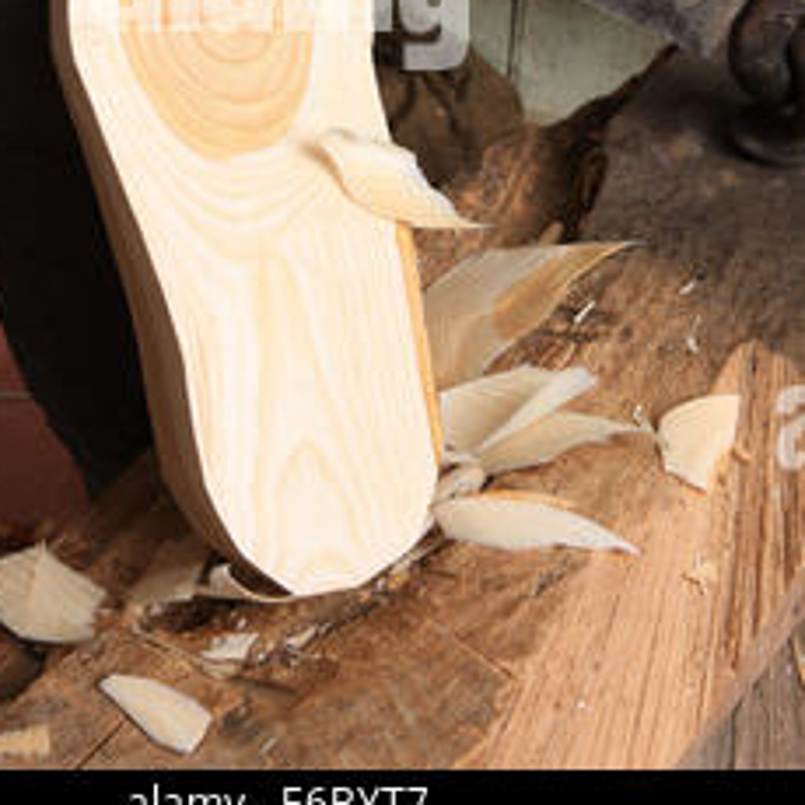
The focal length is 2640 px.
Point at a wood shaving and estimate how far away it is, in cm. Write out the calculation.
Location: (523, 526)
Endpoints: (439, 512), (635, 547)
Size in pixels = sqrt((635 - 439)^2 + (547 - 512)^2) = 199 px
Real size: about 8.0 cm
Distance = focal length * real size / size in pixels = 2640 * 8.0 / 199 = 106.1 cm
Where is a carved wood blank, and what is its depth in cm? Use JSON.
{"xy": [253, 211], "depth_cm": 106.4}
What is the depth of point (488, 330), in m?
1.15
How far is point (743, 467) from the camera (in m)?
1.09
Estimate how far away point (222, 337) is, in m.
1.05
